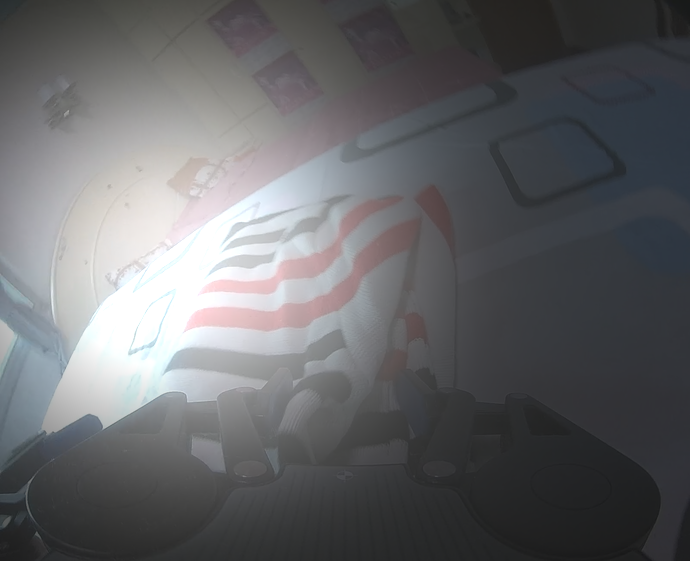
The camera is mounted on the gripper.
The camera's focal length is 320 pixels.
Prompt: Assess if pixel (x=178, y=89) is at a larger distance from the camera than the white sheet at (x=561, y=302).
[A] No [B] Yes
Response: [B]

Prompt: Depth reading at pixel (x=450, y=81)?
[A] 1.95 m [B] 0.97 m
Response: [B]

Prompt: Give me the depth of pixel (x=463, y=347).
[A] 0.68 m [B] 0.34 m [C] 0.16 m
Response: [C]

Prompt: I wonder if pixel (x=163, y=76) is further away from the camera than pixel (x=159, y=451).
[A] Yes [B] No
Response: [A]

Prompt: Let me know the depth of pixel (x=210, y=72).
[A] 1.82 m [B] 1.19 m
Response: [A]

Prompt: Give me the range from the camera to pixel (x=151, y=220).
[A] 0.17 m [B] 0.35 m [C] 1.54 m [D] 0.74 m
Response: [C]

